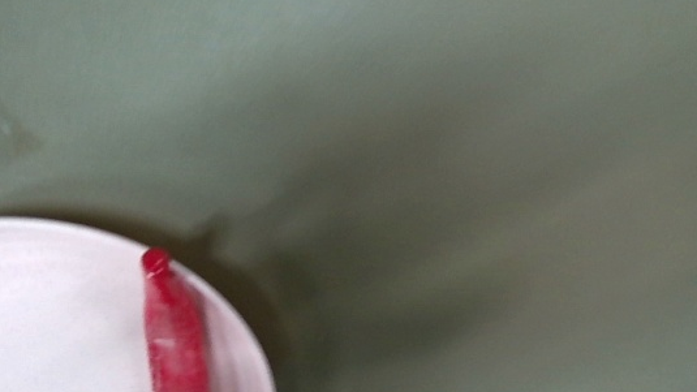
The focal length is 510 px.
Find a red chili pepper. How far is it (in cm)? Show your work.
Position in the image: (175, 335)
Edge pixels: (152, 371), (206, 367)
Size in the image = sqrt((206 - 152)**2 + (371 - 367)**2) = 54 px
True size ~ 2.4 cm
Distance from the camera = focal length * true size / size in the image = 510 * 2.4 / 54 = 22.7 cm
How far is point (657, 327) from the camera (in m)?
0.33
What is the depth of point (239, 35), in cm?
21.5
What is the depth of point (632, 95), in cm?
26.4
